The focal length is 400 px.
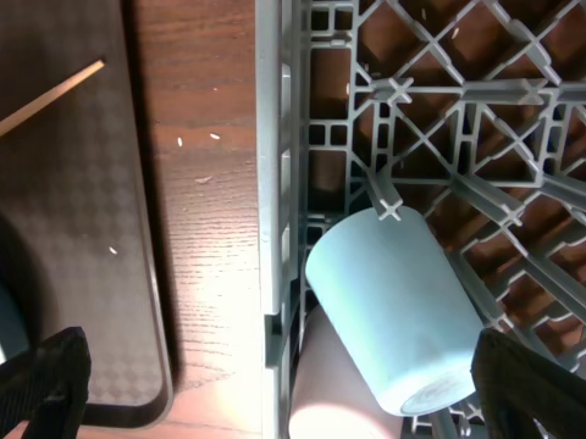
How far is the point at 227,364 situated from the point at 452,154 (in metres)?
0.235

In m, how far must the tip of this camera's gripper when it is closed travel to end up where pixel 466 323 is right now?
0.110

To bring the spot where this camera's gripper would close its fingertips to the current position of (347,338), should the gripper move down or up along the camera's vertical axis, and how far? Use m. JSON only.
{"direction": "down", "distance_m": 0.024}

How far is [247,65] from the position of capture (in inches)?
10.11

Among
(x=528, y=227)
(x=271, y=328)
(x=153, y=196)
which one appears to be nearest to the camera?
(x=271, y=328)

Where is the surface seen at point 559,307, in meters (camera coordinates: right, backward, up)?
(0.178, -0.264, -0.059)

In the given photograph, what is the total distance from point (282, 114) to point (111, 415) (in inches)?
12.81

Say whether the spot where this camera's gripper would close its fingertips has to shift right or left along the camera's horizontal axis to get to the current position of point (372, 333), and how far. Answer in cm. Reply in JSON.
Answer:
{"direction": "right", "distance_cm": 3.8}

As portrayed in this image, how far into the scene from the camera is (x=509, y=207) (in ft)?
0.573

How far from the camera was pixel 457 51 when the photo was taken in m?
0.237

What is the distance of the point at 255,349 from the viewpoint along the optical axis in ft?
1.048

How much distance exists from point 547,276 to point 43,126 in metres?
0.349

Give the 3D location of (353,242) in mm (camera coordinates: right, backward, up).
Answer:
(30, -200, -11)

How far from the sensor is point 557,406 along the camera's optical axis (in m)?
0.069

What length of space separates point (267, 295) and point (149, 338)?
18.0 centimetres

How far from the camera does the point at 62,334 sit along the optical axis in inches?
3.51

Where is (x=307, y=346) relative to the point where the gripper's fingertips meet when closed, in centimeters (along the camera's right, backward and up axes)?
(1.0, -14.7, -4.3)

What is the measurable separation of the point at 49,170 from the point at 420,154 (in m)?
0.264

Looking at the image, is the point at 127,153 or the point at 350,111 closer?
the point at 350,111

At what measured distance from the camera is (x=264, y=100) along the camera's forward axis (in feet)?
0.537

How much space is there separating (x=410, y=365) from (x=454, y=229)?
0.435 ft

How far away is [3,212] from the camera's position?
0.305m

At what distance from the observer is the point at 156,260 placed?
305 mm

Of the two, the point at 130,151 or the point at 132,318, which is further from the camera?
the point at 132,318

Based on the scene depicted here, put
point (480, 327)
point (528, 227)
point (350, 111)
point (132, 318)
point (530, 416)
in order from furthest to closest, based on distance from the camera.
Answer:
point (132, 318)
point (528, 227)
point (350, 111)
point (480, 327)
point (530, 416)

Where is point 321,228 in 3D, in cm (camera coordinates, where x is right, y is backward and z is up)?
(1.9, -26.7, -0.6)

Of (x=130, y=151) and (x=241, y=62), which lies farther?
(x=130, y=151)
